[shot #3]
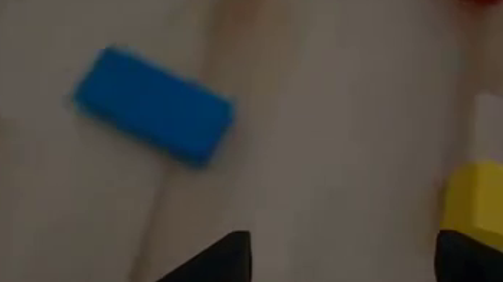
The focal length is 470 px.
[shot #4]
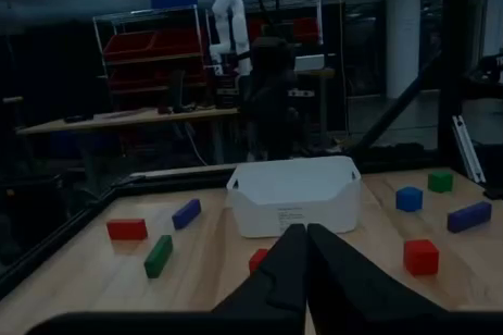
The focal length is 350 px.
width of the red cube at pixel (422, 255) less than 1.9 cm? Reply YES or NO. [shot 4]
NO
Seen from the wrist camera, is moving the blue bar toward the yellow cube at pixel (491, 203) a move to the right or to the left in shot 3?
right
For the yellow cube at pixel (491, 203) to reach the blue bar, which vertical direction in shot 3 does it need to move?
up
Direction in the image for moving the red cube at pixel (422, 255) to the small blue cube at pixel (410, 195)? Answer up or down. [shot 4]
up
